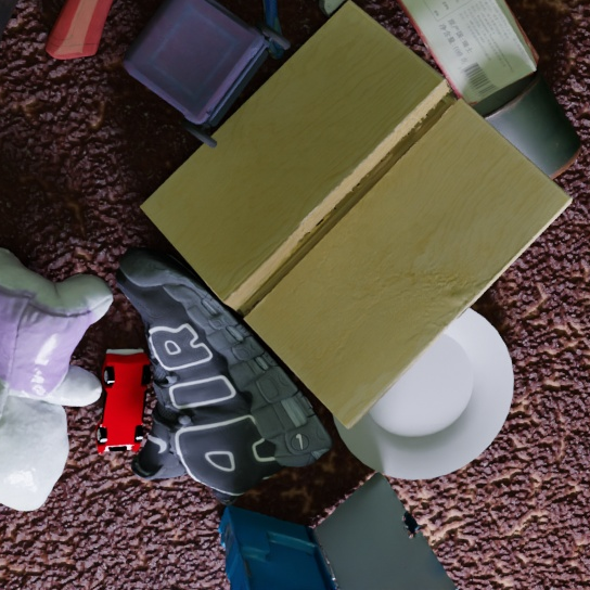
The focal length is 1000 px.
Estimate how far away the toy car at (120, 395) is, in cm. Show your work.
Endpoints: (127, 349), (119, 451)
Actual size ≈ 8.9 cm
Size in the image = √((127 − 119)² + (451 − 349)²) = 102 px
Depth = focal length × actual size ÷ size in the image = 1000 × 8.9 ÷ 102 = 87.3 cm
